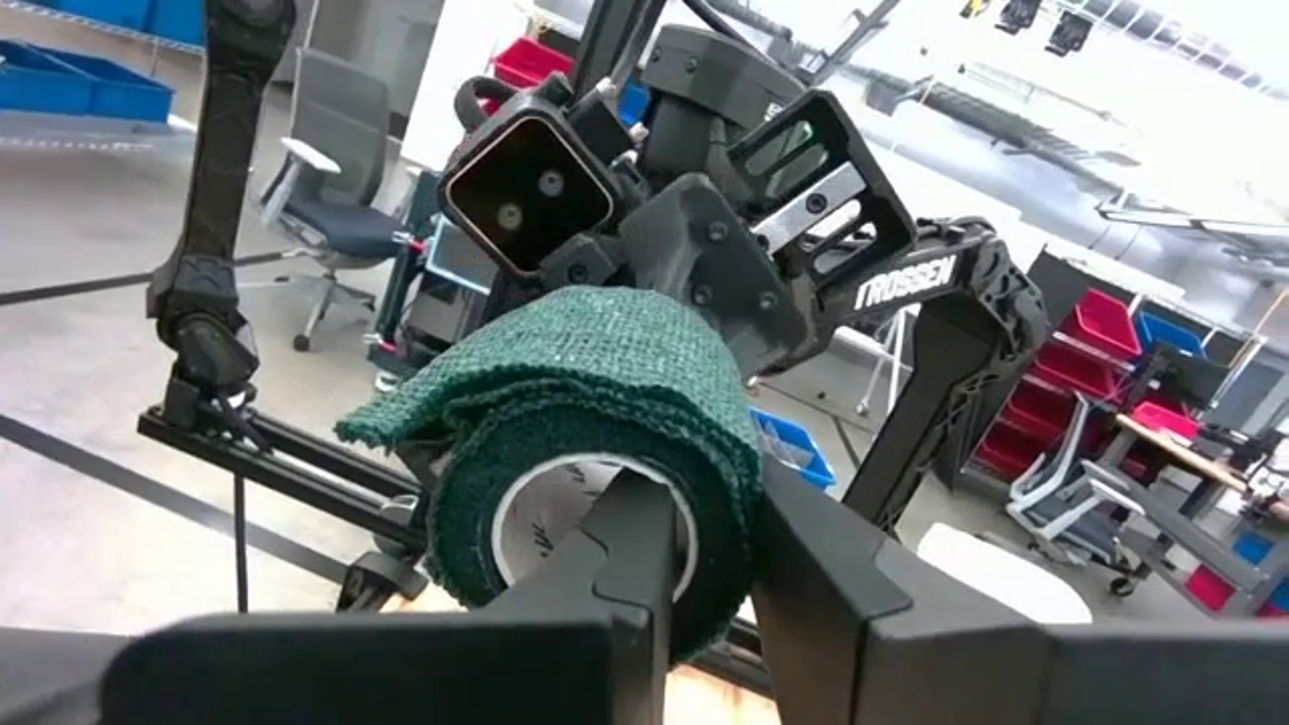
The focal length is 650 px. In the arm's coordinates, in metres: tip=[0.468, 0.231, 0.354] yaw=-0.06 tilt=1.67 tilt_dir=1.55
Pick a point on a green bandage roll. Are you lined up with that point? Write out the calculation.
Green bandage roll: at (587, 431)
Where the gripper would land if lowered vertically: (710, 476)
Error right in the image ≈ -0.022 m
Error up in the image ≈ -0.016 m (measured in the arm's xy plane; from this camera angle, the point appears above the landing spot)
Image right, in the arm's axes = (cos(yaw), sin(yaw)) = (cos(-0.06), sin(-0.06)) = (0.998, -0.060)
Image up, in the arm's axes = (-sin(yaw), cos(yaw)) = (0.060, 0.998)
Move = error right × image right + error up × image up = -0.022 × (0.998, -0.060) + (-0.016) × (0.060, 0.998) = (-0.023, -0.015) m
Goal = tip + move = (0.468, 0.231) + (-0.023, -0.015) = (0.445, 0.216) m
Distance to move = √((-0.023)² + (-0.015)²) = 0.027 m
Lined up (within 0.02 m)? 0.027 ≥ 0.02, so no
